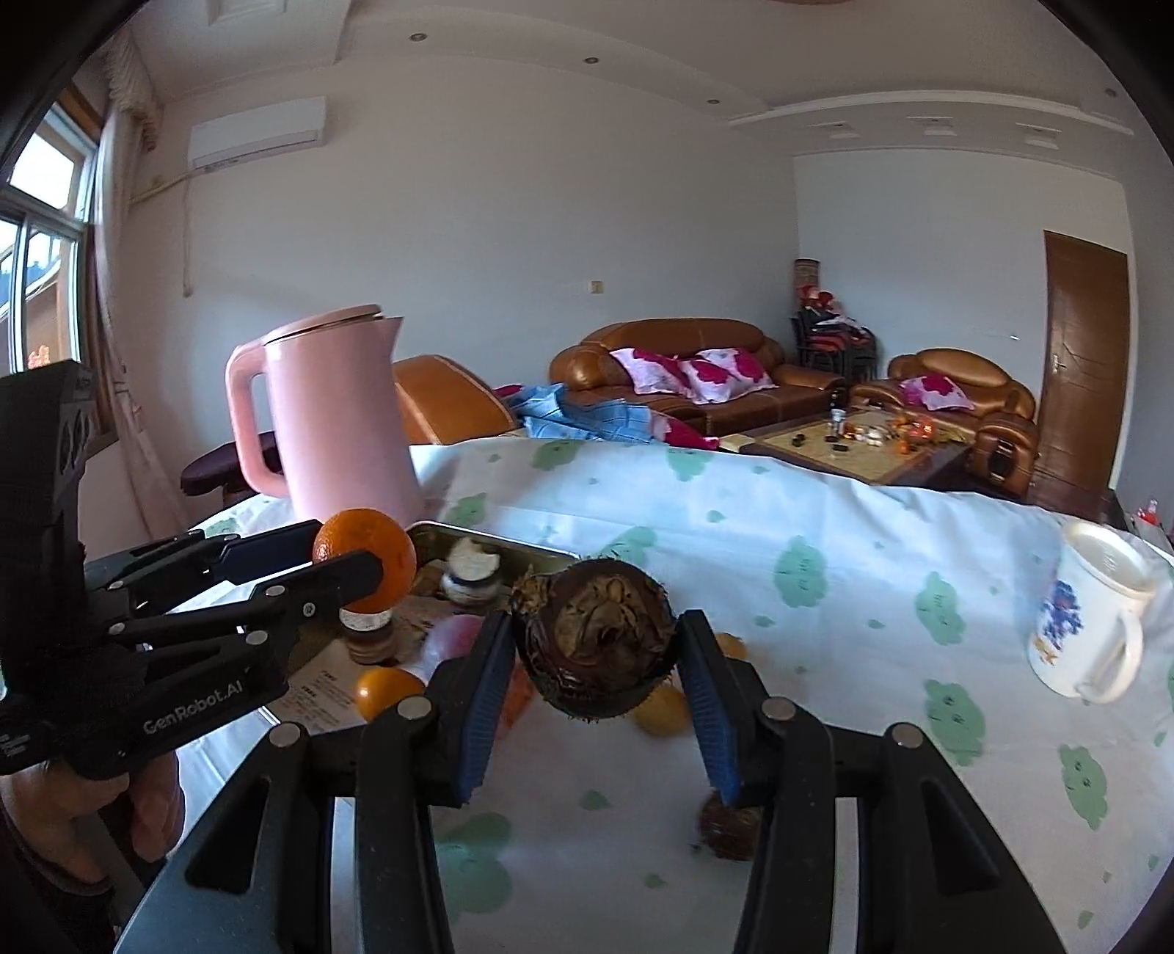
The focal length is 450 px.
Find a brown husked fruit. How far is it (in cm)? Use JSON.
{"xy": [598, 635], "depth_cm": 10.3}
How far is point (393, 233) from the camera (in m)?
1.986
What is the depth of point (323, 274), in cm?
185.6
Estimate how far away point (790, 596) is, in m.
0.306
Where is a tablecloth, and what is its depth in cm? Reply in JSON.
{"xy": [807, 529], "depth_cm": 33.8}
